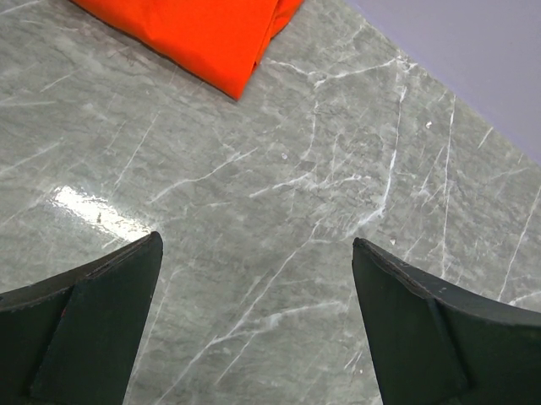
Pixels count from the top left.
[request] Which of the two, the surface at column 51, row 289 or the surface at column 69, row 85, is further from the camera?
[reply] The surface at column 69, row 85.
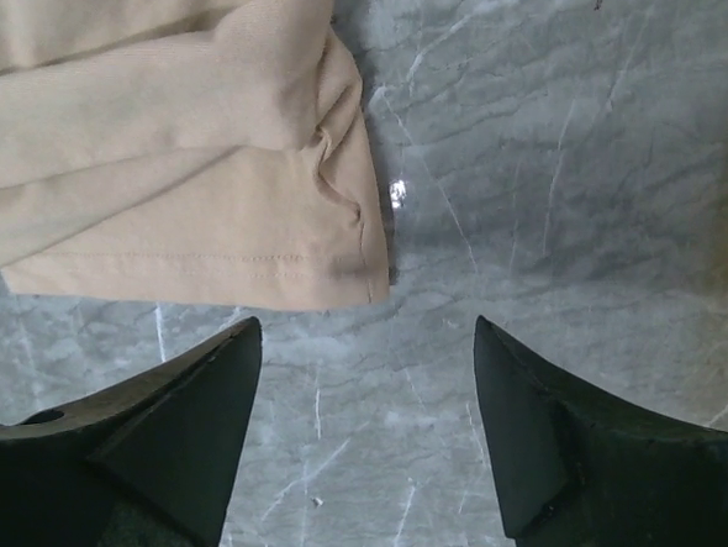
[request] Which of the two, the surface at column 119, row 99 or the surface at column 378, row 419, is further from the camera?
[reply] The surface at column 378, row 419.
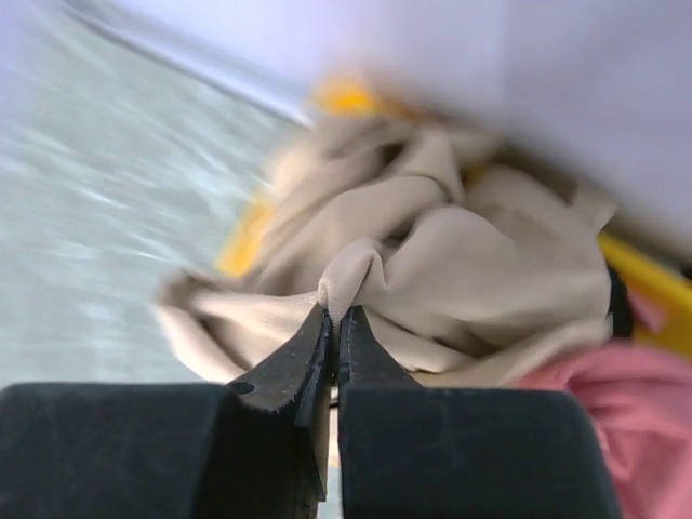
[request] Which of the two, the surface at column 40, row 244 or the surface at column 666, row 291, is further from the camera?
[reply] The surface at column 40, row 244.
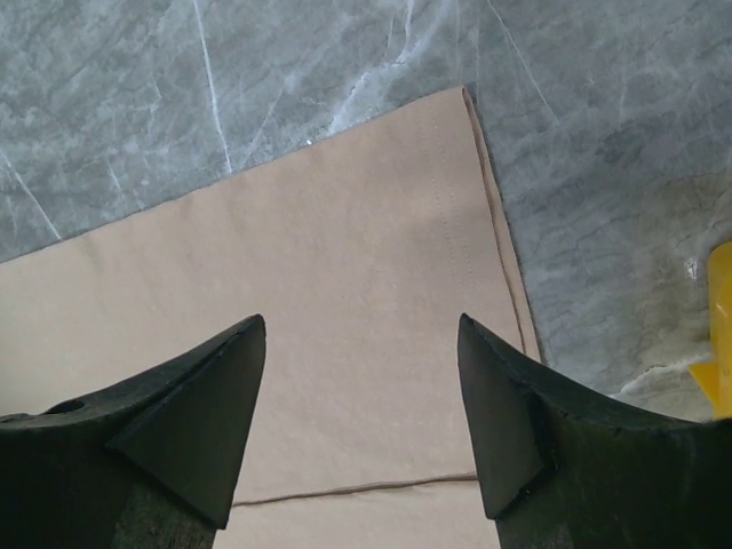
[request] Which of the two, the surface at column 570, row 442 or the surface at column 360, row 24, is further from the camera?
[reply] The surface at column 360, row 24.
